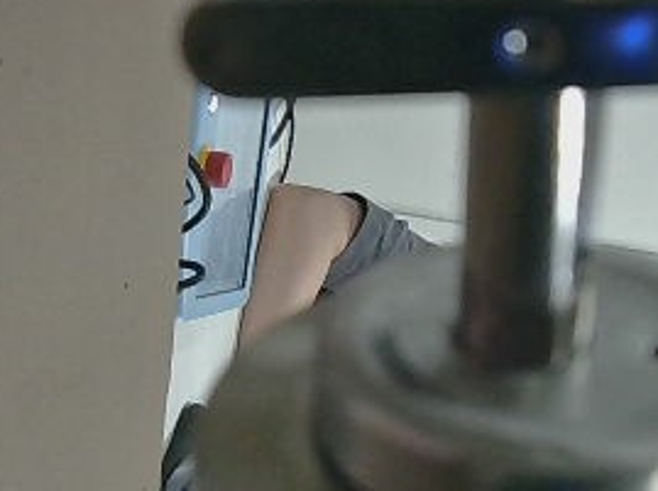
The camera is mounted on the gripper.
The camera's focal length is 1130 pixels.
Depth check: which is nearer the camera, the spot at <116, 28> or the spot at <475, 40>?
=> spot at <475, 40>
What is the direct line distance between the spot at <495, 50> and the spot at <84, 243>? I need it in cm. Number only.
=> 38.0
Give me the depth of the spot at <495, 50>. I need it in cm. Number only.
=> 12.5
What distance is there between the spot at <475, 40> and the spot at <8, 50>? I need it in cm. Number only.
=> 29.7
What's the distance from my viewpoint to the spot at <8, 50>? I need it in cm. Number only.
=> 39.2
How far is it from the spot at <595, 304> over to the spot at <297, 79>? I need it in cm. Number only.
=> 5.0
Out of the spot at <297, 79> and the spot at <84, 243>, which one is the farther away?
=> spot at <84, 243>
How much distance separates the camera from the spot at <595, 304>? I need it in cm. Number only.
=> 14.9
